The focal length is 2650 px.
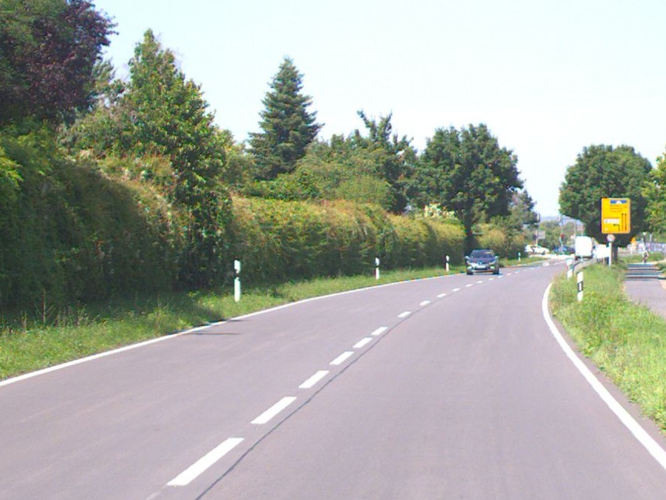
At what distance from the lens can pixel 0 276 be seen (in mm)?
40306

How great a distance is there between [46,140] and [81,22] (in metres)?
3.29

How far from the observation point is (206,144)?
68490 millimetres

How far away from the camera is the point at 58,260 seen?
4359 cm

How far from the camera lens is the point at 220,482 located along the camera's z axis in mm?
17329

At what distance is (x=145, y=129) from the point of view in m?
68.6

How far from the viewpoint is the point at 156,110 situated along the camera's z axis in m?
68.8

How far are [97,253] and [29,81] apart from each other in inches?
133

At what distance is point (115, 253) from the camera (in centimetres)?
5043

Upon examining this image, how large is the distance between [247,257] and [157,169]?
11.5 m

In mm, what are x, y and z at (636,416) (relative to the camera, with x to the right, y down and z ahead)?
(2853, 1553, 24821)

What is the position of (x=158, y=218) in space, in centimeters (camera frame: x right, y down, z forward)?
(-364, -63, 5555)

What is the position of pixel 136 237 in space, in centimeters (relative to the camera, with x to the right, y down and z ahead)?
(-391, -24, 5332)

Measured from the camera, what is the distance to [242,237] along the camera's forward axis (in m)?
74.2

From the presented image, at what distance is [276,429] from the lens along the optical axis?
22195mm
